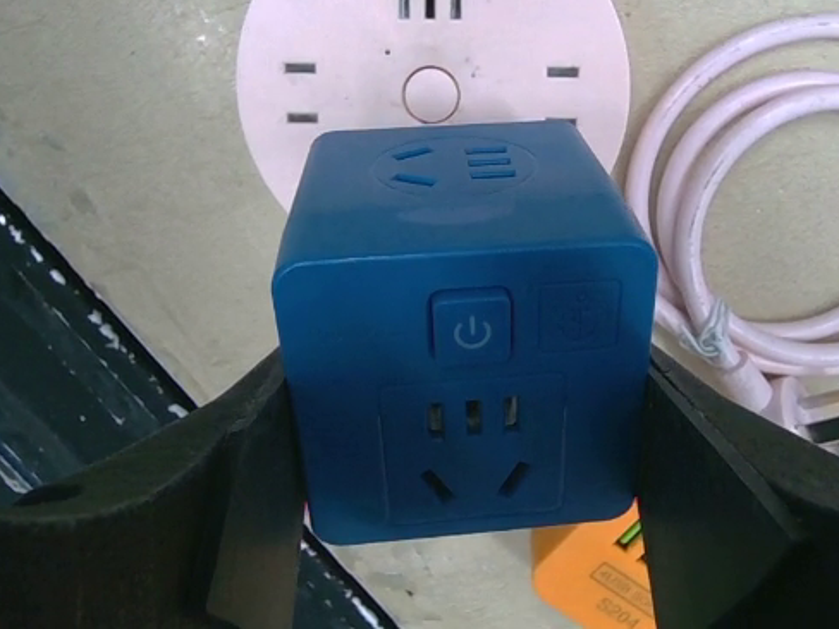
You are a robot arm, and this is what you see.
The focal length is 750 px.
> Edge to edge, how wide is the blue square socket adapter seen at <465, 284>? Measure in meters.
Somewhere near 0.056 meters.
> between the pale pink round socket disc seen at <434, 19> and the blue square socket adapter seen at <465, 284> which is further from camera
Farther: the pale pink round socket disc
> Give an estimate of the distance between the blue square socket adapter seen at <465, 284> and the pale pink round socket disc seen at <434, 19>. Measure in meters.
They're about 0.096 meters apart.
